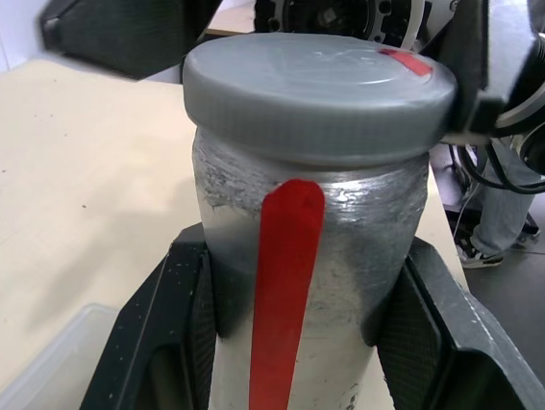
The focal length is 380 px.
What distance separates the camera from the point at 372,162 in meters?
0.056

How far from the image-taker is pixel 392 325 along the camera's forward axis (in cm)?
7.7

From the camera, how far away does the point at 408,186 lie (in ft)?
0.205

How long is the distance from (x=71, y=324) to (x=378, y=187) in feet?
0.833

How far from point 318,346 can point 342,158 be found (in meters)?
0.038

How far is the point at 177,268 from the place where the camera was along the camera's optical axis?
70 millimetres

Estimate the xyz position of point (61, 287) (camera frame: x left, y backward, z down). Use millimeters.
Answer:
(156, -274, 61)

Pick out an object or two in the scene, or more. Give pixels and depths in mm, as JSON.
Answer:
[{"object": "jar", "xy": [342, 294], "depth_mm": 66}]

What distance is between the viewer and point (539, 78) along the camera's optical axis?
24.8cm

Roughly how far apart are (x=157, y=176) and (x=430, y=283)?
14.85 inches

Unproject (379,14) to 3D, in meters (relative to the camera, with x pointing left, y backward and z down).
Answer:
(-0.034, -0.119, -0.060)

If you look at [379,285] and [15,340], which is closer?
[379,285]

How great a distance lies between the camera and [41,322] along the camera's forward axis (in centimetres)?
24.6

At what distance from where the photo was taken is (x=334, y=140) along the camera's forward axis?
2.12 inches

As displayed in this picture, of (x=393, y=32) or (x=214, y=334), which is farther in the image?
(x=393, y=32)

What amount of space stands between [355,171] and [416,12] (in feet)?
0.284

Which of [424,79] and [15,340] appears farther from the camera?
[15,340]

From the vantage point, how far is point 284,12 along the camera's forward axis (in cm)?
12.4
